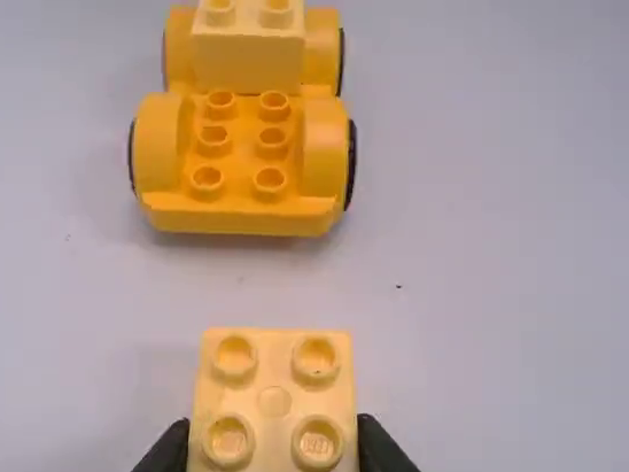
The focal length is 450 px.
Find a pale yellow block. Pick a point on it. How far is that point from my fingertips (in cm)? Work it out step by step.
Where the fingertips would meet: pixel (273, 442), depth ≈ 9.5 cm
Pale yellow block: pixel (273, 454), depth ≈ 8.4 cm
Forward = object depth − fingertip depth = 8.4 − 9.5 = -1.1 cm
Right of the fingertips ≈ 0.0 cm
Down from the fingertips ≈ -0.2 cm
Total distance = √(forward² + right² + down²) = √((-1.1)² + 0.0² + (-0.2)²) = 1.1 cm
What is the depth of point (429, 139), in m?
0.160
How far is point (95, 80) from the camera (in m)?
0.174
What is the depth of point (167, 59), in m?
0.136
